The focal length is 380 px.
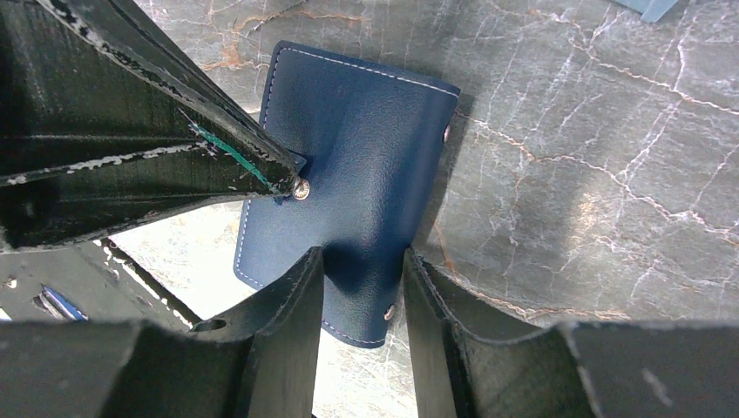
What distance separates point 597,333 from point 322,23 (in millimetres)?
154

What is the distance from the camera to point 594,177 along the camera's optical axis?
0.124m

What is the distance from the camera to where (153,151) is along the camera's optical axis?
0.100 meters

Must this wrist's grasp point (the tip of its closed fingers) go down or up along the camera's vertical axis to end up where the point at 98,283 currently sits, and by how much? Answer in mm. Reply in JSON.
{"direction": "down", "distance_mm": 31}

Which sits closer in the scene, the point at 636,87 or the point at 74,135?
the point at 74,135

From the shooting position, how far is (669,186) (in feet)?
0.381

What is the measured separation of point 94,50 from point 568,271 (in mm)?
150

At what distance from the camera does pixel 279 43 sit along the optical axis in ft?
0.475

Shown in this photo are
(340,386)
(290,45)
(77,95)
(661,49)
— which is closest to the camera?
(77,95)

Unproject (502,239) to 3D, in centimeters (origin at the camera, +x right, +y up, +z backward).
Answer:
(5.0, -1.1, -13.8)

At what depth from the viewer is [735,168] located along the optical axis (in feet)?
0.359

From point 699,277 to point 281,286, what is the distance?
0.418 ft

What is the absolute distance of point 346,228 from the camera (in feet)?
0.473

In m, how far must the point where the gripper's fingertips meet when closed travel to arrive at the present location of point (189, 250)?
0.111

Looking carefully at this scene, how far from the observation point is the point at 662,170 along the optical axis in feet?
0.381

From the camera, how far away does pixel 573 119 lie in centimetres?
12.4

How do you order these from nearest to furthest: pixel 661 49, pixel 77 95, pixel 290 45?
pixel 77 95
pixel 661 49
pixel 290 45

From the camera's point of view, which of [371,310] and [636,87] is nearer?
[636,87]

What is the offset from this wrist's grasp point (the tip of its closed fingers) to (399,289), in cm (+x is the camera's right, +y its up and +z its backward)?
(1.5, -1.6, -0.6)

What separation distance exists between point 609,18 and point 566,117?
31 mm

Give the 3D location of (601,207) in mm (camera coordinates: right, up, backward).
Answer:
(78, 1, -124)

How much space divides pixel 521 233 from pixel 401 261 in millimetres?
45

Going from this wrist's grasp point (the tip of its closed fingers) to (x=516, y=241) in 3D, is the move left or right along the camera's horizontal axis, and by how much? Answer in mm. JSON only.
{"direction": "right", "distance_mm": 56}

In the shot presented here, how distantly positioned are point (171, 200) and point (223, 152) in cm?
2.3

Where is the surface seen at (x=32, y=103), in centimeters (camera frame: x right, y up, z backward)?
(-7.6, 2.4, -8.5)

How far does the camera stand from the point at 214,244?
0.196 m
